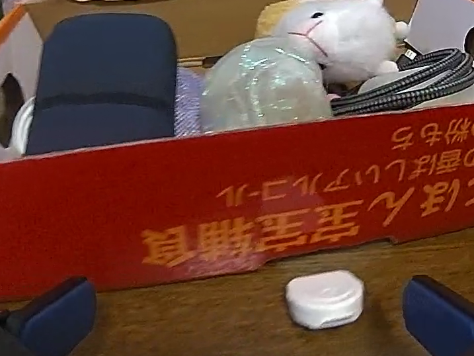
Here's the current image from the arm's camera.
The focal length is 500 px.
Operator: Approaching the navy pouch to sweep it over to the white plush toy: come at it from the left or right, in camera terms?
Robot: Left
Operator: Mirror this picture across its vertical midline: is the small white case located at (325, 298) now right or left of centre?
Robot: Left
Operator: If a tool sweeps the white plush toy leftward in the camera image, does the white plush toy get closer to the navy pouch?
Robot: Yes
